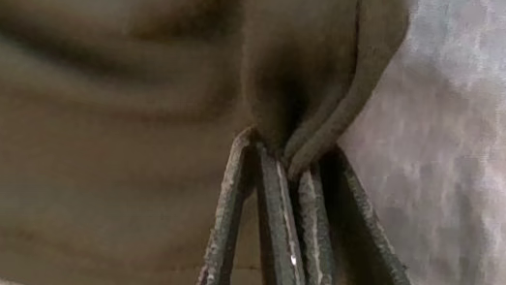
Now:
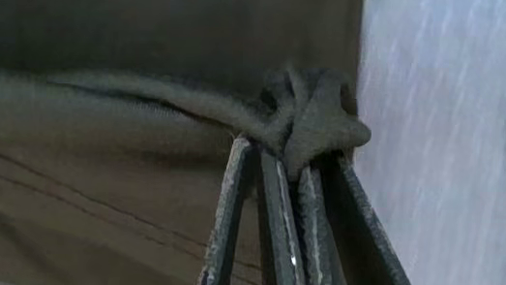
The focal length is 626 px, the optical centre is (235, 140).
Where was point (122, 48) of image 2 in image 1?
out of view
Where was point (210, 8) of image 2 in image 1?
out of view
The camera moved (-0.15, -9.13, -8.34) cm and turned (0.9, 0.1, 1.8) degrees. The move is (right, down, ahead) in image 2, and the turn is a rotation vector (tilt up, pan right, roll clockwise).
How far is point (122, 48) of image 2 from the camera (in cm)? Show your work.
Same point in image 1: out of view, so can't triangulate
Depth by eye ≈ 19.3 cm
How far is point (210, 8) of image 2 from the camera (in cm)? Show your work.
Same point in image 1: out of view, so can't triangulate
Depth by eye ≈ 18.2 cm
